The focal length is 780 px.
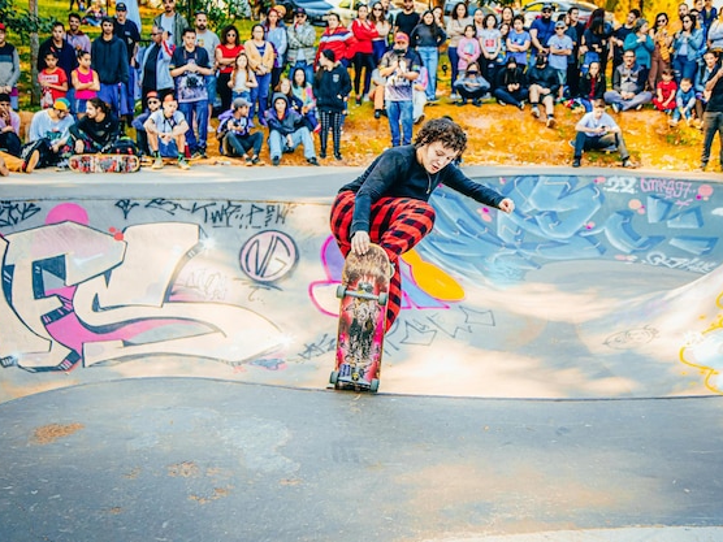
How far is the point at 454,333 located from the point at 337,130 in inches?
275

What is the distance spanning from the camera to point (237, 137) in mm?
13146

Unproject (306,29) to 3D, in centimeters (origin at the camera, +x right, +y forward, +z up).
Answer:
(-101, 1420, 440)

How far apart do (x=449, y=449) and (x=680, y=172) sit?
38.2ft

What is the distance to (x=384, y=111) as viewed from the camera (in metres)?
15.4

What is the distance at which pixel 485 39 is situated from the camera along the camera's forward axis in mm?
15523

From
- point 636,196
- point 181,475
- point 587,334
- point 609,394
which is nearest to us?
point 181,475

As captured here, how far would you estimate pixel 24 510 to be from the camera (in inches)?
119

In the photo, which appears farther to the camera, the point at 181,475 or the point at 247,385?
the point at 247,385

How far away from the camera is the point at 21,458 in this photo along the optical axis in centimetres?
353

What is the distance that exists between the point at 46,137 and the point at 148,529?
966cm

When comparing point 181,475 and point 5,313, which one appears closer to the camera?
point 181,475

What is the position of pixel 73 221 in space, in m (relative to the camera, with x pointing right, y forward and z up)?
(-2.93, 7.98, 0.50)

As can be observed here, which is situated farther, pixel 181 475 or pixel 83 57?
pixel 83 57

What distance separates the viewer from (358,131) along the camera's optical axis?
1526 centimetres

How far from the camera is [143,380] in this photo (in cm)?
474

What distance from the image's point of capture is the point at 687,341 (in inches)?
270

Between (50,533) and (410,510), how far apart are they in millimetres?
1338

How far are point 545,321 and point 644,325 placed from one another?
3.09 feet

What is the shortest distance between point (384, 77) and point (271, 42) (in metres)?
2.11

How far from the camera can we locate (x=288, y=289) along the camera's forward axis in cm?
785

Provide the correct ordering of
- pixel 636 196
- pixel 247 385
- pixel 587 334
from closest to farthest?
pixel 247 385, pixel 587 334, pixel 636 196

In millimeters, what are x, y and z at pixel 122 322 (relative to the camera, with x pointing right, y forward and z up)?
(-2222, 7292, -485)
